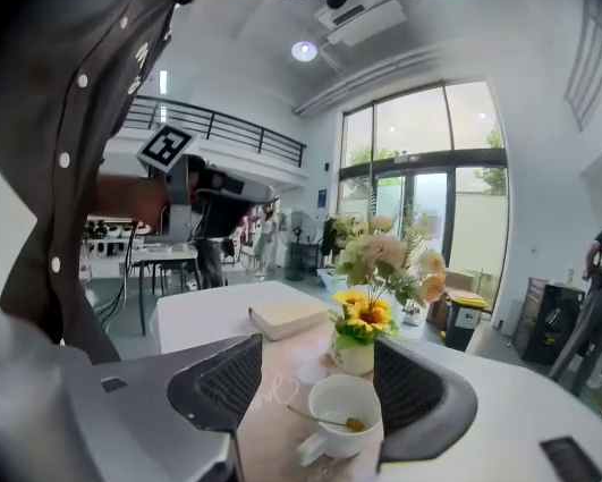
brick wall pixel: not in view
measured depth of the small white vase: 0.28 meters
